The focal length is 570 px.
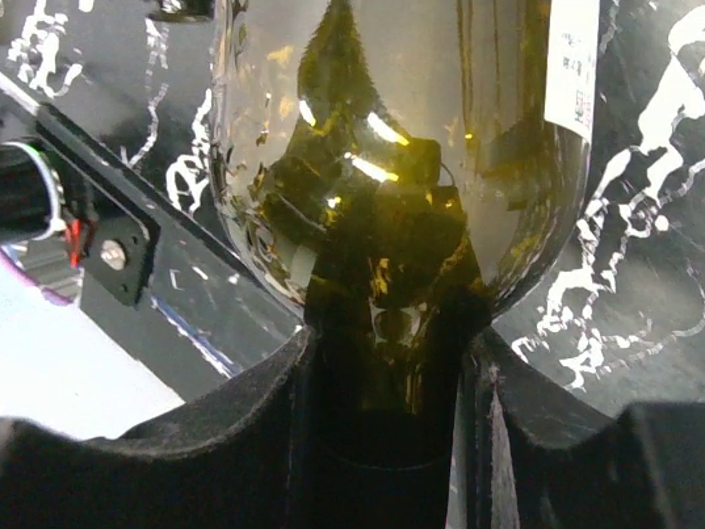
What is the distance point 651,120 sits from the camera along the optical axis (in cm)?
18.9

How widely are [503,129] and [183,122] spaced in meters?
0.27

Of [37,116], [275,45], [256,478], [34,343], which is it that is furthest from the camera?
[34,343]

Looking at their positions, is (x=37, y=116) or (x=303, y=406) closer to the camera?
(x=303, y=406)

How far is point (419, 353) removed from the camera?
0.347 feet

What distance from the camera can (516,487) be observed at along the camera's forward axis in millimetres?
62

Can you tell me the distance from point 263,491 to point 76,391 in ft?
1.54

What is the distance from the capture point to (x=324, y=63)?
0.310 feet

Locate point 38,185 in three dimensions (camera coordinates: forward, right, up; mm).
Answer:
(380, -193, 49)

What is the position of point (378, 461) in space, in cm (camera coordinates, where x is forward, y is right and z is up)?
(11.0, 0.5, -3.8)

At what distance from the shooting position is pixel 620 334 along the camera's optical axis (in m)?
0.22

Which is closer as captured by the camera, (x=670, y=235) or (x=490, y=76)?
(x=490, y=76)

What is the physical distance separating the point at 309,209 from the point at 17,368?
1.753 feet

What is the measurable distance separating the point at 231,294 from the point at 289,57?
263 mm

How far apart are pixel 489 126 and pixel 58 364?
0.49 m

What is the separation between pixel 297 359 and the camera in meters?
0.11

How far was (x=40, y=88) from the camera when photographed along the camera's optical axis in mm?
392

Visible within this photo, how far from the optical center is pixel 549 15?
0.09m

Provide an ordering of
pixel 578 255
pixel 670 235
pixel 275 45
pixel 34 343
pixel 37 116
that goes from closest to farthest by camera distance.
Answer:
pixel 275 45, pixel 670 235, pixel 578 255, pixel 37 116, pixel 34 343

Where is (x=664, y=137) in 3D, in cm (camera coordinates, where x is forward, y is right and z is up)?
(18.8, 11.1, 4.5)

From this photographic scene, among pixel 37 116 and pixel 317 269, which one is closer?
pixel 317 269

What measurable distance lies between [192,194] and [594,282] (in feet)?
0.75

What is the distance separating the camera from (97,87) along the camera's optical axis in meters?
0.36
